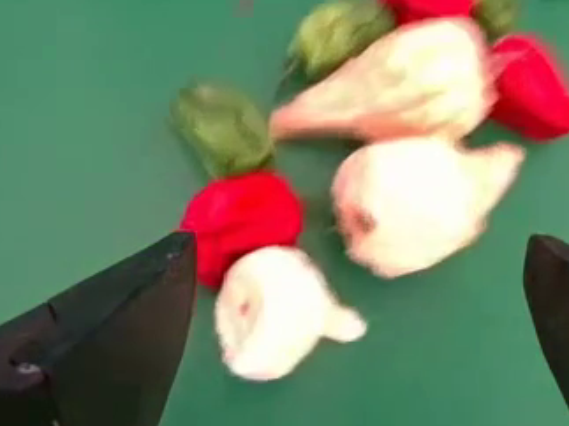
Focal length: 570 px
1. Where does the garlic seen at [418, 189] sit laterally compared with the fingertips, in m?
right by 0.018 m
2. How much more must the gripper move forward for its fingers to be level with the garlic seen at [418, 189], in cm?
4.9 cm
